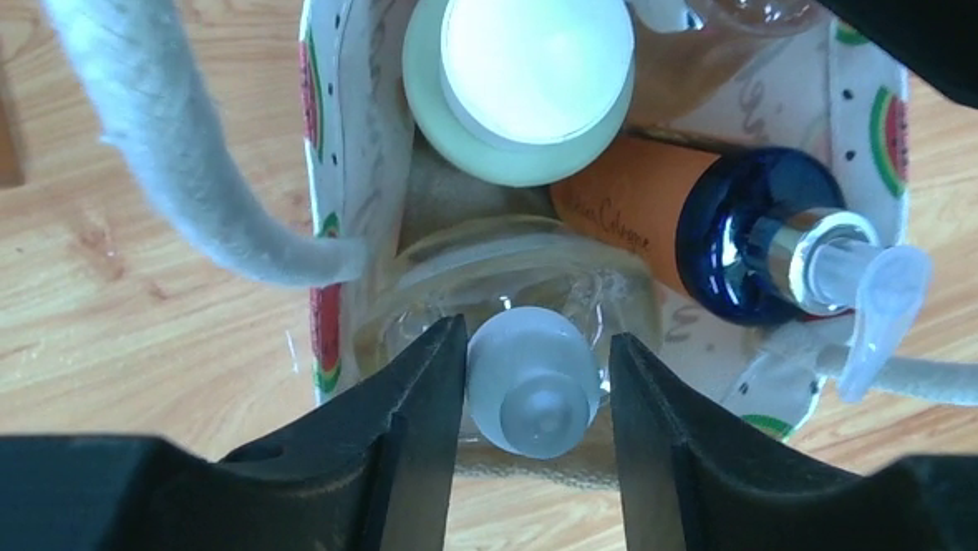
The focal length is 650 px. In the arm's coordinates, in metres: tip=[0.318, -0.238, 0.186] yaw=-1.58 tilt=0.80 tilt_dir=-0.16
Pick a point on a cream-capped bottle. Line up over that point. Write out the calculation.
Cream-capped bottle: at (519, 62)
Going straight down, the gripper lands at: (537, 342)
Gap right in the picture ≈ -0.005 m
Gap up in the picture ≈ 0.066 m
Picture right, in the arm's axes = (cos(yaw), sin(yaw)) = (cos(-1.58), sin(-1.58)) = (-0.009, -1.000)
Picture up, in the arm's axes = (-sin(yaw), cos(yaw)) = (1.000, -0.009)
Move = gap right × picture right + gap up × picture up = -0.005 × (-0.009, -1.000) + 0.066 × (1.000, -0.009) = (0.066, 0.004) m
New position = tip + move = (0.318, -0.238) + (0.066, 0.004) = (0.384, -0.234) m
Distance to move = √(0.066² + 0.004²) = 0.066 m
Already lined up (within 0.02 m)? 0.066 ≥ 0.02, so no
